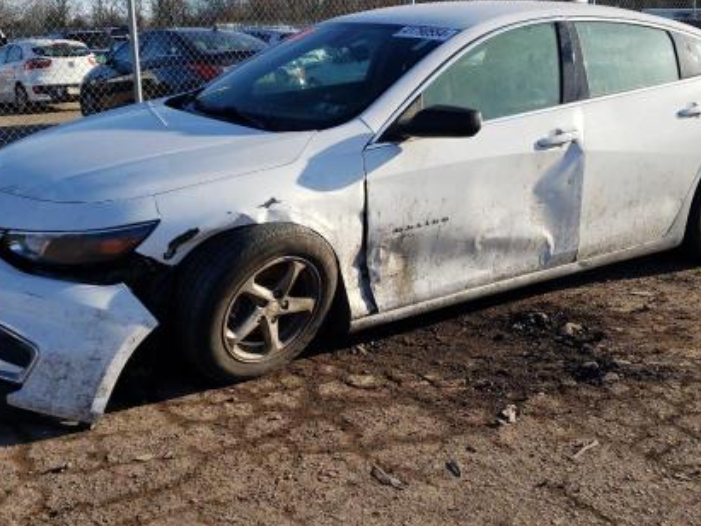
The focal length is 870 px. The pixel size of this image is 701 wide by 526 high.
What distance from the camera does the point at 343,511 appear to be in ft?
9.55

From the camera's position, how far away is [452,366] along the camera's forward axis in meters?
3.98

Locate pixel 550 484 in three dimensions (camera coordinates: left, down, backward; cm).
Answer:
(-69, 77, -304)

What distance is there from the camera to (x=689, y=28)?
198 inches

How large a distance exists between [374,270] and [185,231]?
0.91 meters

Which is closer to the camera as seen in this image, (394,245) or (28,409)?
(28,409)

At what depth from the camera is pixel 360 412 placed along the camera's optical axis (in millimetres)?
3578

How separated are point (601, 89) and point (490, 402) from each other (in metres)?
1.87

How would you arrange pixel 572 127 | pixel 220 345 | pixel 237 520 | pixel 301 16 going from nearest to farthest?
pixel 237 520
pixel 220 345
pixel 572 127
pixel 301 16

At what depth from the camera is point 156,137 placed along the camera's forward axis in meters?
3.92

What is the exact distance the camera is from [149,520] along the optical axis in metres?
2.87

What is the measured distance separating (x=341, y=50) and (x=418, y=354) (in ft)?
5.27

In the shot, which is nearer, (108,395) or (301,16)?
(108,395)

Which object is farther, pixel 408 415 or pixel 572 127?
pixel 572 127

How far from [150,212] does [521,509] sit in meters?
1.71

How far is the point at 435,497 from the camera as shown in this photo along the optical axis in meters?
2.97

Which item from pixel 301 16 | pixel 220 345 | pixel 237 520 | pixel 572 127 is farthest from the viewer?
pixel 301 16

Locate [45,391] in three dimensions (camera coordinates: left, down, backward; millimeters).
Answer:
(1113, 468, -3206)

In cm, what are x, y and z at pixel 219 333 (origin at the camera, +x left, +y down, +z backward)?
(52, 28, -347)

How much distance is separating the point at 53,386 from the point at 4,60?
16106 mm

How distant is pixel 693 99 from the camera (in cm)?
486

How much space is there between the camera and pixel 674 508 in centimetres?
290

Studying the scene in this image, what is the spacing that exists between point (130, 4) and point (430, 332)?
14.2 feet
